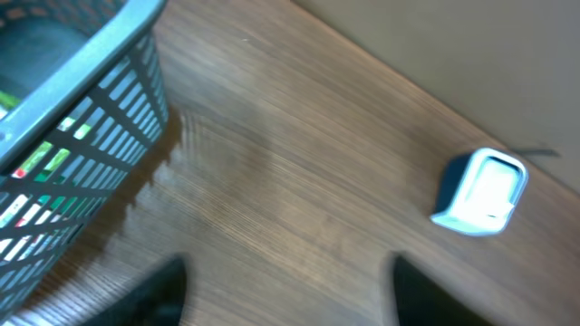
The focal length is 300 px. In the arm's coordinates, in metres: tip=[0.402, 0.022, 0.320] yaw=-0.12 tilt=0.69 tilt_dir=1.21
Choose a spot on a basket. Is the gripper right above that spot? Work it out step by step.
Basket: pixel (83, 123)
Going straight down, the gripper lands at: (243, 234)
Error right in the picture ≈ -0.124 m
Error up in the picture ≈ 0.081 m
Picture right, in the arm's axes = (cos(yaw), sin(yaw)) = (cos(-0.12), sin(-0.12)) = (0.993, -0.120)
Picture up, in the arm's axes = (-sin(yaw), cos(yaw)) = (0.120, 0.993)
Move = error right · picture right + error up · picture up = -0.124 · (0.993, -0.120) + 0.081 · (0.120, 0.993) = (-0.113, 0.095) m
Goal = tip + move = (0.402, 0.022) + (-0.113, 0.095) = (0.289, 0.117) m
Distance to move = √((-0.113)² + 0.095²) = 0.148 m
Lined up (within 0.02 m)? 0.148 ≥ 0.02, so no
